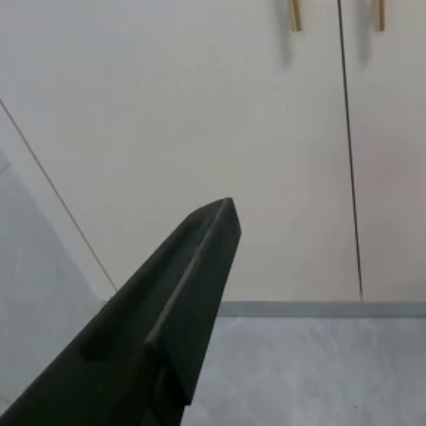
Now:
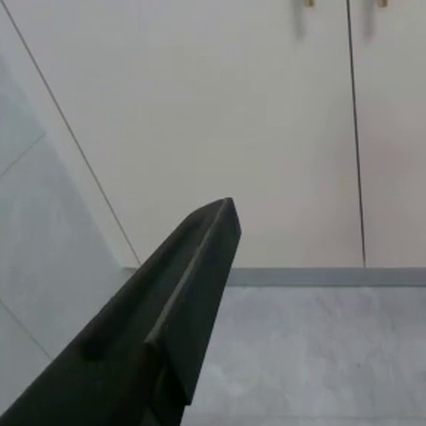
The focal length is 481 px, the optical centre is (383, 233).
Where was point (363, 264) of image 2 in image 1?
[359, 297]
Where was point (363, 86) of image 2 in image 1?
[358, 114]
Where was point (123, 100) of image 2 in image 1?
[94, 130]
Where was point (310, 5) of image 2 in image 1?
[298, 29]
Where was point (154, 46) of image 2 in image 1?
[125, 72]
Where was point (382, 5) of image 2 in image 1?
[379, 29]
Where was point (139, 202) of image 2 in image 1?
[116, 236]
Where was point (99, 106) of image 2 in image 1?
[68, 136]
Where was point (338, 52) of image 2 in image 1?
[330, 78]
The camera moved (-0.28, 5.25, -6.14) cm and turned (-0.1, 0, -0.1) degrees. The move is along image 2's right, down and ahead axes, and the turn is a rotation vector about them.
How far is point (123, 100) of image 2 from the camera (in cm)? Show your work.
Match in image 1: (94, 130)
Lens distortion: too large to triangulate
Depth by eye ≈ 64.8 cm
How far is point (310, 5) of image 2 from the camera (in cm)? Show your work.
Match in image 1: (298, 29)
Lens distortion: small
Corrected for the turn = (298, 29) rotated by (0.1, 0, 0.1) degrees = (298, 28)
Disparity in y = 28 − 5 = 23 px
Pixels from centre = 28 − 233 = -205 px
Depth = (focal length × move down − pixels from centre × move ahead) ÷ disparity = (481 × 5.25 − (-205) × (-6.14)) ÷ 23 = (2525.25 − 1258.7) ÷ 23 = 1266.55 ÷ 23 = 55.1 cm
